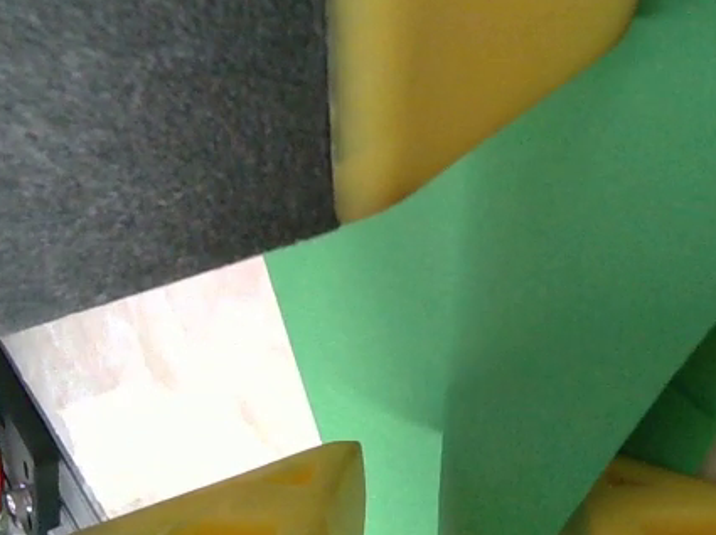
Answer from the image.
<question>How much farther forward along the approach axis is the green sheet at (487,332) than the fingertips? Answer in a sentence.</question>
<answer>That'd be 0.5in.</answer>
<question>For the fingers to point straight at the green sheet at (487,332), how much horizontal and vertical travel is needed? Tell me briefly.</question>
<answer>0.2in right and 0.6in up, roughly.</answer>
